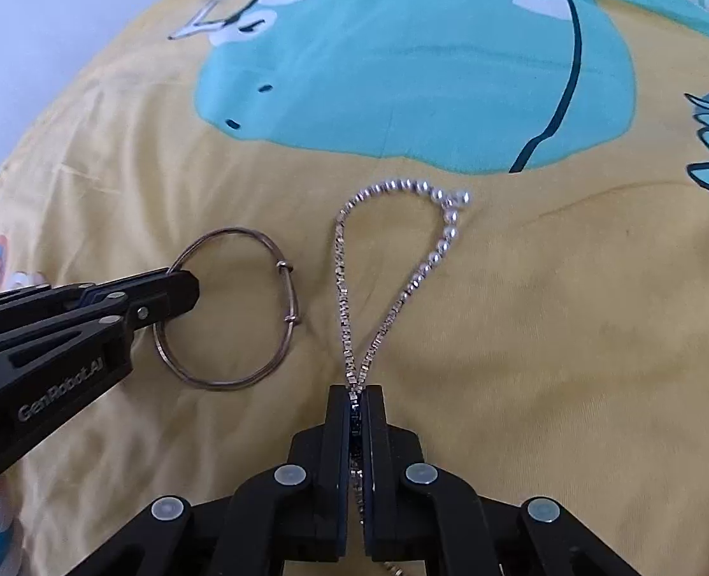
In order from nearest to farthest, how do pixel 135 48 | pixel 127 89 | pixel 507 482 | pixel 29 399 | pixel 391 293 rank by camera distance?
pixel 29 399 → pixel 507 482 → pixel 391 293 → pixel 127 89 → pixel 135 48

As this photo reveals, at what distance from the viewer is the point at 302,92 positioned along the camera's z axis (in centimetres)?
21.1

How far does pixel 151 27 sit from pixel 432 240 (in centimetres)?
58.6

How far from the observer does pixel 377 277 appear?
0.145m

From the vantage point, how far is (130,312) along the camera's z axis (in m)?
0.126

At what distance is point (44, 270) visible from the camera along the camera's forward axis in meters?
0.217

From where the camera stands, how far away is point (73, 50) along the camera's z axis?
997 mm

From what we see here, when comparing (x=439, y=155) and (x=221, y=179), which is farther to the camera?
(x=221, y=179)

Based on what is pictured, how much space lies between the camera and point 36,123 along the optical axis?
1.606 ft

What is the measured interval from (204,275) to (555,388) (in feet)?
0.503

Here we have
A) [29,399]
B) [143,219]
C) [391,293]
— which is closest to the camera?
[29,399]

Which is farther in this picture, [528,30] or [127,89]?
[127,89]

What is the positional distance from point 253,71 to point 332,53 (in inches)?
2.35

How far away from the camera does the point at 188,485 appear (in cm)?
13.5

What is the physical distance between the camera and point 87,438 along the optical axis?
0.524 feet

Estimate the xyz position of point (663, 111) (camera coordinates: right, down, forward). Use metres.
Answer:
(0.154, -0.089, 0.136)

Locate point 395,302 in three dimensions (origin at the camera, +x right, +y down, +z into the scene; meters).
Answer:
(0.015, 0.005, 0.139)

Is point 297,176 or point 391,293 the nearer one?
point 391,293

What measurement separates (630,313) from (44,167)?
48.7cm

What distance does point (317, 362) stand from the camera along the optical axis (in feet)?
0.459

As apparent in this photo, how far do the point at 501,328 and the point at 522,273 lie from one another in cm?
2.1

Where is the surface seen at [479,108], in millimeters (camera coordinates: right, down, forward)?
(59, -86, 166)

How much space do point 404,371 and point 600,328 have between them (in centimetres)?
6.8
